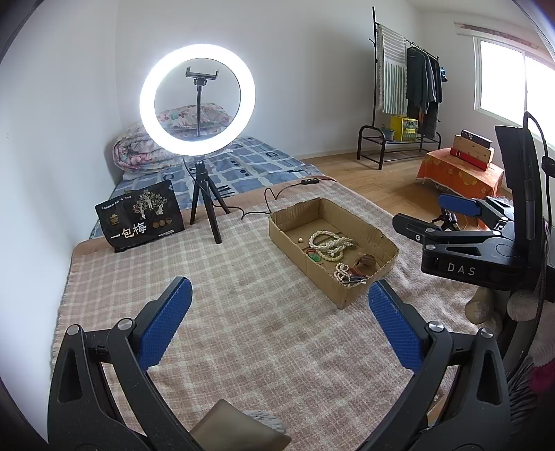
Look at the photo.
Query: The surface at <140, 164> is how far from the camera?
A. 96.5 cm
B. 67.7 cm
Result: A
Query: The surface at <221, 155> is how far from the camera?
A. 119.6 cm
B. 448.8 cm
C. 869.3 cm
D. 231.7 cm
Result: A
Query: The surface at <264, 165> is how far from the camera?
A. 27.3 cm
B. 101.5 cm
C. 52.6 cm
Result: B
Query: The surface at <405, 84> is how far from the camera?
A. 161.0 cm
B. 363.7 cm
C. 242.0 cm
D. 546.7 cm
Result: A
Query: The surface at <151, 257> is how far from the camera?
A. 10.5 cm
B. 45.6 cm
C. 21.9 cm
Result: B
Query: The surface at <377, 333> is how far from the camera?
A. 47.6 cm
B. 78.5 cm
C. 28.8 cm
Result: C
